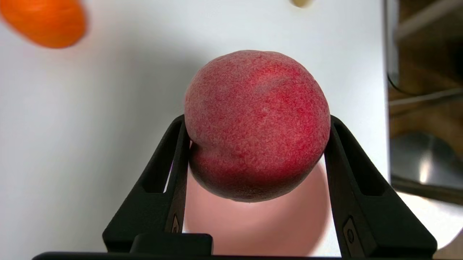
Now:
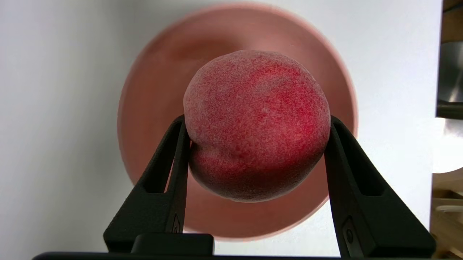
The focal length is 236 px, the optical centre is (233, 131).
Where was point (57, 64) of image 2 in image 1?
[130, 139]
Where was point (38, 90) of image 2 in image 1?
[112, 156]
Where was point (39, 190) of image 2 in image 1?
[94, 231]
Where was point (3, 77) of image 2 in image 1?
[92, 145]
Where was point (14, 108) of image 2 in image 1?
[93, 167]
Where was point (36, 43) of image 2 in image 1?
[120, 124]
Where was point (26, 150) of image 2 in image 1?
[93, 199]
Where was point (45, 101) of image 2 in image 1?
[116, 164]
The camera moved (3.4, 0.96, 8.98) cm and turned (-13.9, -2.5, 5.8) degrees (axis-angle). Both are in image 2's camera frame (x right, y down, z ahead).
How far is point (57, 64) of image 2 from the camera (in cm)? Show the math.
Match in image 1: (130, 139)
Lens distortion: small
Corrected for the turn = (130, 139) rotated by (13.9, 2.5, -5.8) degrees = (139, 91)
Disparity in x = 139 - 57 = 82 px
Pixels from centre = 139 - 233 = -94 px
Depth = (focal length · move right - pixels from centre · move ahead) / disparity = (236 · 3.4 - (-94) · 8.98) / 82 = (802.4 - (-844.12)) / 82 = 1646.52 / 82 = 20.1 cm
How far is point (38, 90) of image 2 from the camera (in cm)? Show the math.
Match in image 1: (112, 156)
Lens distortion: small
Corrected for the turn = (112, 156) rotated by (13.9, 2.5, -5.8) degrees = (125, 110)
Disparity in x = 125 - 38 = 87 px
Pixels from centre = 125 - 233 = -108 px
Depth = (focal length · move right - pixels from centre · move ahead) / disparity = (236 · 3.4 - (-108) · 8.98) / 87 = (802.4 - (-969.84)) / 87 = 1772.24 / 87 = 20.4 cm
